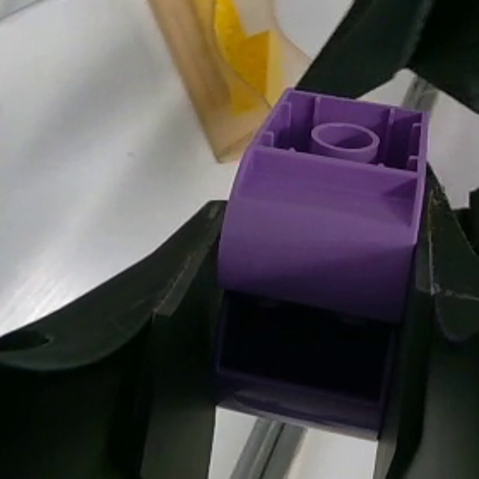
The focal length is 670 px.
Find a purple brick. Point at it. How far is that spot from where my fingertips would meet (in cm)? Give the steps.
Where the fingertips would meet: at (280, 219), depth: about 14.9 cm
Purple brick: at (325, 202), depth: about 11.3 cm
Forward = object depth - fingertip depth = 11.3 - 14.9 = -3.6 cm
Right of the fingertips: about 0.9 cm
Down from the fingertips: about -0.7 cm
Straight-line distance = sqrt(forward^2 + right^2 + down^2) = sqrt((-3.6)^2 + 0.9^2 + (-0.7)^2) = 3.8 cm
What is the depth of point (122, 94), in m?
0.418
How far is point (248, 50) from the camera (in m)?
0.482
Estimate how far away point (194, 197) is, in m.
0.452
